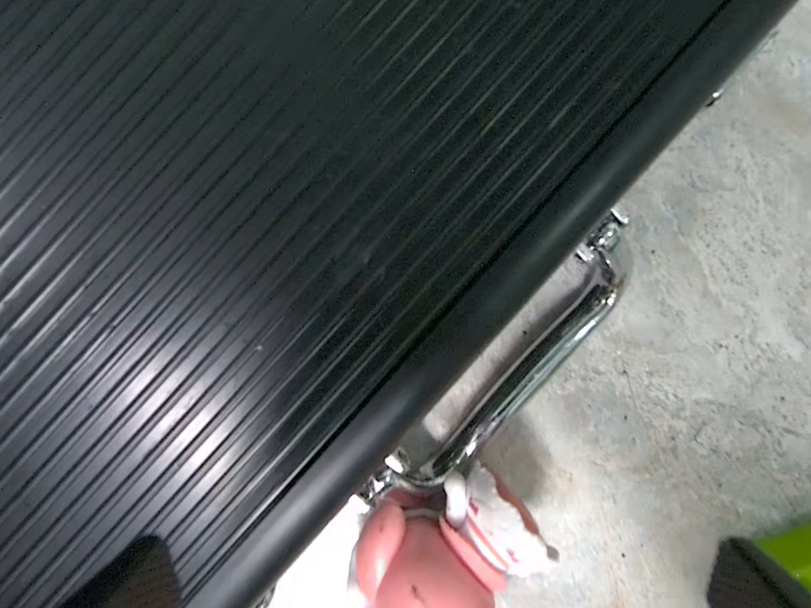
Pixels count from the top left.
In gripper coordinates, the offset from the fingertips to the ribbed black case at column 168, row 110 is 6.2 cm to the left, 5.3 cm up and 6.4 cm forward.
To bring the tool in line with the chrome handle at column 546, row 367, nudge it right.
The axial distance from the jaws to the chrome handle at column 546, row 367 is 8.7 cm.
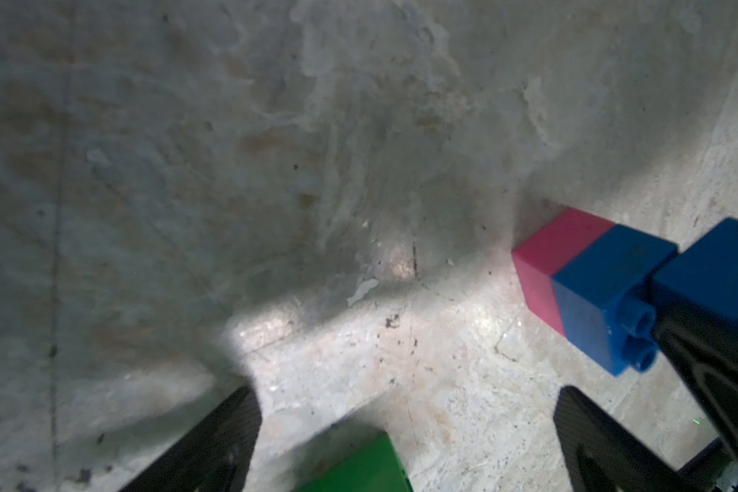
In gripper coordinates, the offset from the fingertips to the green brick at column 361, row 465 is 1.7 cm to the left, 4.0 cm down and 0.2 cm forward.
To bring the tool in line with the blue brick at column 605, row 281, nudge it right.
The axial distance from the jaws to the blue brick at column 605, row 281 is 1.8 cm.
